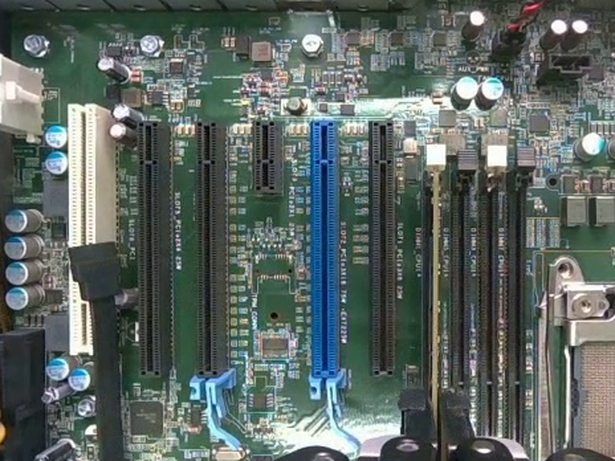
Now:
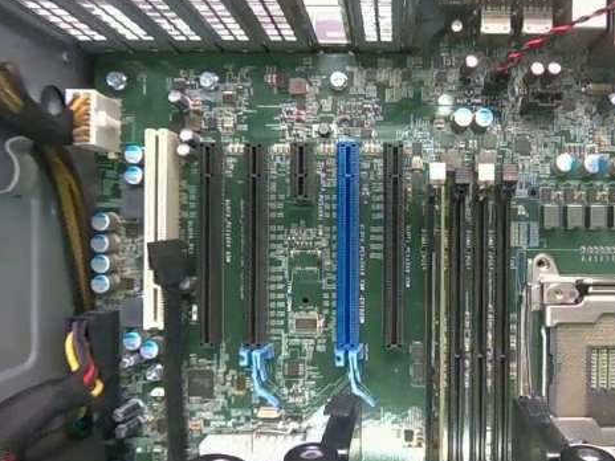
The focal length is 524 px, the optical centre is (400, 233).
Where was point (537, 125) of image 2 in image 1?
[557, 98]
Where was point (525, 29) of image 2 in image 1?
out of view
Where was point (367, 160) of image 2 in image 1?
[349, 143]
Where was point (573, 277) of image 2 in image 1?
[602, 285]
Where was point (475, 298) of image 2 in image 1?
[482, 312]
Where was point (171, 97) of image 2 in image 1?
[102, 65]
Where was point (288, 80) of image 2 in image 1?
[250, 44]
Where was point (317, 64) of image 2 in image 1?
[286, 24]
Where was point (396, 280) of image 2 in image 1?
[386, 290]
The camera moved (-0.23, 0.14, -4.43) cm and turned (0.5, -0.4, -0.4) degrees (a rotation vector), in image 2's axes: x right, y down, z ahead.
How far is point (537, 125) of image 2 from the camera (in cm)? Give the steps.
Same point in image 1: (557, 98)
Lens distortion: small
With the camera's turn undone = (557, 98) rotated by (-0.5, 0.4, 0.4) degrees = (562, 104)
Disparity in x = 562 − 537 = 25 px
Pixels from centre = 562 − 400 = 162 px
Depth = (focal length × move right − pixels from centre × move ahead) / disparity = (524 × (-0.23) − 162 × (-4.43)) / 25 = (-120.52 − (-717.66)) / 25 = 597.14 / 25 = 23.9 cm
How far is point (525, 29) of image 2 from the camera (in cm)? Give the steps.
Same point in image 1: out of view, so can't triangulate
Depth by eye ≈ 22.1 cm
